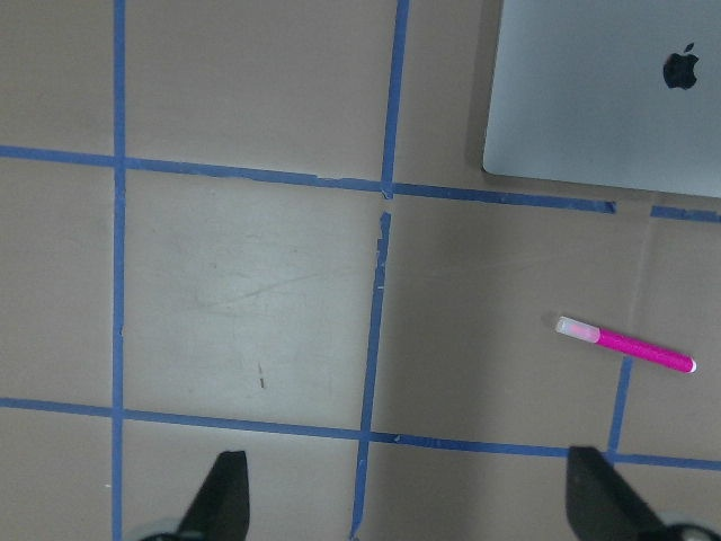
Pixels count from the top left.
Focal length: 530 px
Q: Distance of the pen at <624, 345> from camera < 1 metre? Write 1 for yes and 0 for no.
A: 1
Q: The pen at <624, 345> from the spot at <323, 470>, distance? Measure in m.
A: 0.312 metres
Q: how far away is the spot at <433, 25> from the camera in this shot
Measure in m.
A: 0.433 metres
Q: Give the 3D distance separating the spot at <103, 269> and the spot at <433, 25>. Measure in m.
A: 0.364 metres
